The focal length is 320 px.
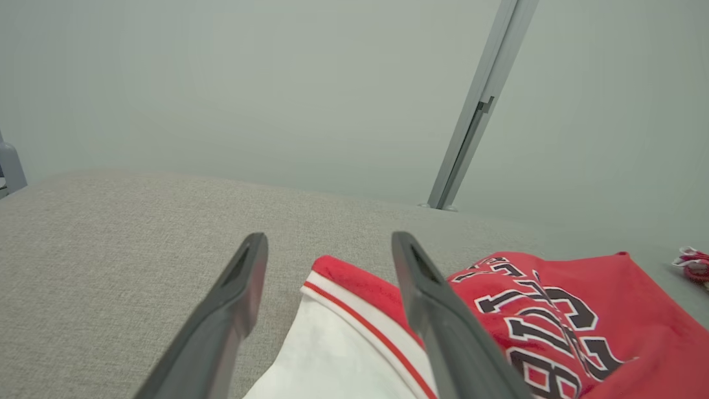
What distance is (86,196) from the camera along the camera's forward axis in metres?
0.32

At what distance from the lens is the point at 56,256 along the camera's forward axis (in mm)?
236

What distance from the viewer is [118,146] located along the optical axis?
0.64m

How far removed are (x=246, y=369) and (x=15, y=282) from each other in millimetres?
182

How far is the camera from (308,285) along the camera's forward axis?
0.682 feet

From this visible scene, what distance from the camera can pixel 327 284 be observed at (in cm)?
20.8

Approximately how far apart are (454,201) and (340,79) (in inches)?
15.44

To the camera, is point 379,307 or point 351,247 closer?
point 379,307

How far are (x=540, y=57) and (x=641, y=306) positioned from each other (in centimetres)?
52.0

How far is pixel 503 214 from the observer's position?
2.642 ft

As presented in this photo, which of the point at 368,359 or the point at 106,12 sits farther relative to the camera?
the point at 106,12

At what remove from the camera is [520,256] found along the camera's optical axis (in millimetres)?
311

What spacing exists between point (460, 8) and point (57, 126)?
2.701ft

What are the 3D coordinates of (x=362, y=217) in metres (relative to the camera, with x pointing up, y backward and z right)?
(-0.023, -0.385, 0.010)

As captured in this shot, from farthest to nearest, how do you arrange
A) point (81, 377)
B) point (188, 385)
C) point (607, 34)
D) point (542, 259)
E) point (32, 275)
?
point (607, 34) > point (542, 259) > point (32, 275) > point (81, 377) > point (188, 385)

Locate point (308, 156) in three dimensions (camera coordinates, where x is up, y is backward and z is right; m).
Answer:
(0.092, -0.691, -0.098)

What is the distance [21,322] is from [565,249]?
0.54 metres

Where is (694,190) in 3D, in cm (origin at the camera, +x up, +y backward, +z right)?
(2.2, -79.7, 83.9)

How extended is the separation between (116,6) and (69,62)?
0.15 m

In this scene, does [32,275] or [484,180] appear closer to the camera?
[32,275]

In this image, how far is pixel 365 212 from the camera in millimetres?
403

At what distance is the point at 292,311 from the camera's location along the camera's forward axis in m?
0.23

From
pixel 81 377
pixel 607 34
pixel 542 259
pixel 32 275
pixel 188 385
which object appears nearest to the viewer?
pixel 188 385
